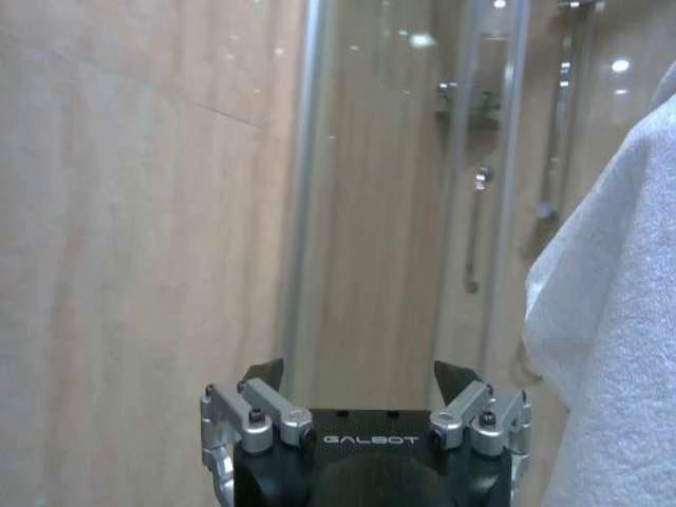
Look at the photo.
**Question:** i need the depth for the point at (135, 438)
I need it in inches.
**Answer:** 25.3 inches or so.

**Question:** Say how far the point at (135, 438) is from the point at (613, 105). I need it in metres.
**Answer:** Close to 1.443 metres.

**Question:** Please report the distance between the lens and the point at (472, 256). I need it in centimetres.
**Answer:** About 131.5 centimetres from the camera.

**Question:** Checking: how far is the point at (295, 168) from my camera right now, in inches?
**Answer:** About 32.9 inches.

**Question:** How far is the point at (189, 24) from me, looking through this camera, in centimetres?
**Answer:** 65.2 centimetres.

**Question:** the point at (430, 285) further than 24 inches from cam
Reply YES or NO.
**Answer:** YES.

